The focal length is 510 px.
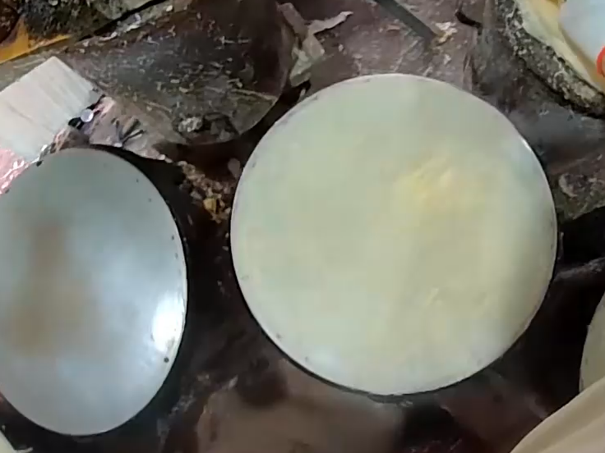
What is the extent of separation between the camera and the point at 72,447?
89.0cm

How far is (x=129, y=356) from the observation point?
600 mm

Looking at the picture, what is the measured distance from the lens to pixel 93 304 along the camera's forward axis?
60.8 cm

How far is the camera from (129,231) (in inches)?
24.29

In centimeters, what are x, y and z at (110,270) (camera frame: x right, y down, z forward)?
(-24.6, 4.8, 61.3)

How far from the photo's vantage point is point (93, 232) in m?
0.617

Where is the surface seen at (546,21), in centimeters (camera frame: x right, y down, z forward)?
(28.2, -26.5, 53.1)

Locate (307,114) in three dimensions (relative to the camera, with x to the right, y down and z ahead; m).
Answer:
(0.004, -0.140, 0.621)

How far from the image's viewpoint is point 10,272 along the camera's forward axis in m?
0.623

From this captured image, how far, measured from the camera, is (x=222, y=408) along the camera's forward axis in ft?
4.436

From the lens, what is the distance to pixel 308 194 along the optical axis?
60.6cm

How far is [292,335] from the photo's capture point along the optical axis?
23.01 inches
